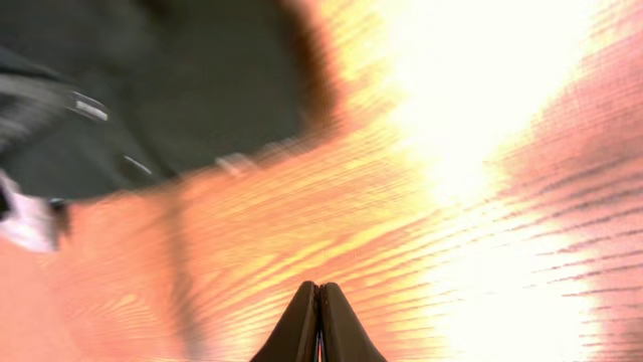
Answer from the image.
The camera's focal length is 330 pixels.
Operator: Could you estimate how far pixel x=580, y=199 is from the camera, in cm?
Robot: 18.0 cm
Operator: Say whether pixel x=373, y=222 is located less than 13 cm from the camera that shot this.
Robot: No
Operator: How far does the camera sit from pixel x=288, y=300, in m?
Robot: 0.333 m
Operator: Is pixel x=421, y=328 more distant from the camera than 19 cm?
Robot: Yes
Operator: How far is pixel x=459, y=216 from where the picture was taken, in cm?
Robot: 21.8 cm
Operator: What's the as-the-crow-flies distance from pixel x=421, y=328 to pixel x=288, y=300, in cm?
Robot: 13.5 cm
